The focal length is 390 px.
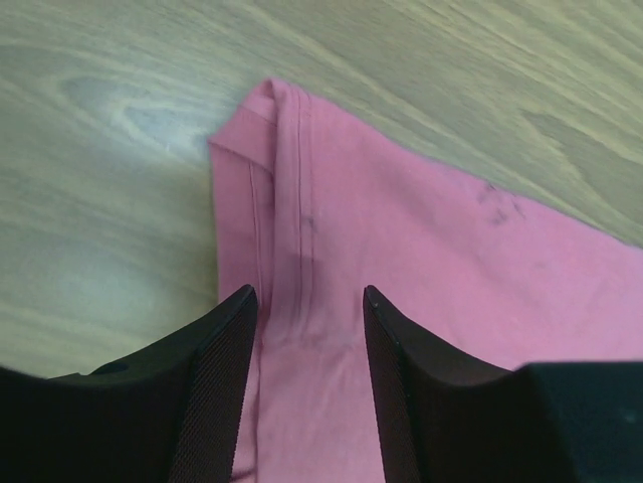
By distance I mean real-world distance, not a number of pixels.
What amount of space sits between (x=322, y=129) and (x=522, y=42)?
110 mm

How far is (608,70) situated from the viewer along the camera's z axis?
20.2 centimetres

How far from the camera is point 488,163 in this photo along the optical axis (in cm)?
19.6

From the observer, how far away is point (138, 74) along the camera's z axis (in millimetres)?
153

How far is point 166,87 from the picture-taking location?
0.513ft

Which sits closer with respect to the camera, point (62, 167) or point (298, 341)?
point (62, 167)

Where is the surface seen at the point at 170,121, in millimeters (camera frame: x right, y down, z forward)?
(-63, -51, 159)

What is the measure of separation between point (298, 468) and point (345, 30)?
21.1cm

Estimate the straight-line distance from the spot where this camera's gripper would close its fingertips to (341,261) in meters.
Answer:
0.04

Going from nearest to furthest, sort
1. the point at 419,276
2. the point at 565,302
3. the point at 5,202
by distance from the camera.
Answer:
the point at 5,202, the point at 419,276, the point at 565,302

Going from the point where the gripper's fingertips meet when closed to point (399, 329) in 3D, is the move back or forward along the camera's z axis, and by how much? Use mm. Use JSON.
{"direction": "back", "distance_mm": 49}

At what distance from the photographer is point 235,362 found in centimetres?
11.6

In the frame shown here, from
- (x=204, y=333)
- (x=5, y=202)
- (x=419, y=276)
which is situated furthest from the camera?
(x=419, y=276)

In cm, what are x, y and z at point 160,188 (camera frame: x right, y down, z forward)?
(-6.8, -2.4, 16.3)

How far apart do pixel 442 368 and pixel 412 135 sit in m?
0.13

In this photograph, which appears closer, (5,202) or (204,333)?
(204,333)

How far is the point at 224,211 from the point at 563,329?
0.20 metres

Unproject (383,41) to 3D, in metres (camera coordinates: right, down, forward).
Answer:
(0.026, -0.091, 0.173)

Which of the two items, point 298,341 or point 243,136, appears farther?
point 298,341

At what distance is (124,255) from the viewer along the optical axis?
16.4 centimetres

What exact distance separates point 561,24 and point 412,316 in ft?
0.53

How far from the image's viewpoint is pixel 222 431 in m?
0.10

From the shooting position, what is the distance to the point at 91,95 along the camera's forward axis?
15.1cm

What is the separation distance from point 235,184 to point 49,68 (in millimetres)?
80

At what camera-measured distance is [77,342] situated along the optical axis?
167 millimetres

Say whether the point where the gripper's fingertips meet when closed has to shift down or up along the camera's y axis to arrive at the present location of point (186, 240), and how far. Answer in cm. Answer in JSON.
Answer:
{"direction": "up", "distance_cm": 1.9}

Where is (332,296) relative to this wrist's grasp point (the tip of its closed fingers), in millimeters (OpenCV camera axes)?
(9, 7, 34)
